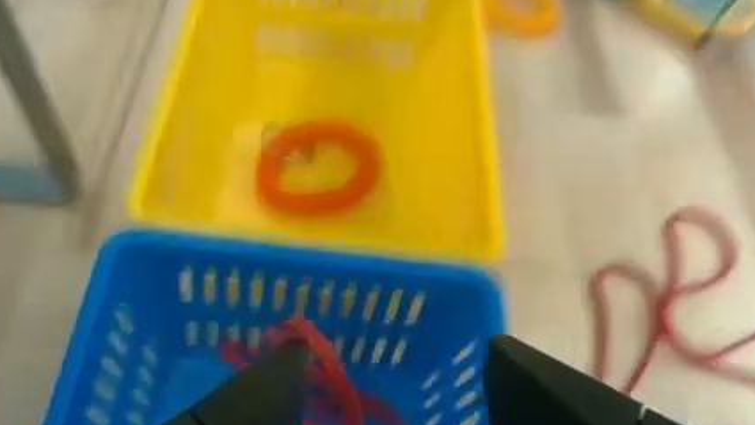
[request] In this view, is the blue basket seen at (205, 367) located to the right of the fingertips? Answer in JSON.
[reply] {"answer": false}
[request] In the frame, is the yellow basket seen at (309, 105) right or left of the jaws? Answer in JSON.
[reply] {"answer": "left"}
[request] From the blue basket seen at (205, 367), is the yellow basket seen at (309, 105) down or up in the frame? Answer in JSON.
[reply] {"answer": "up"}
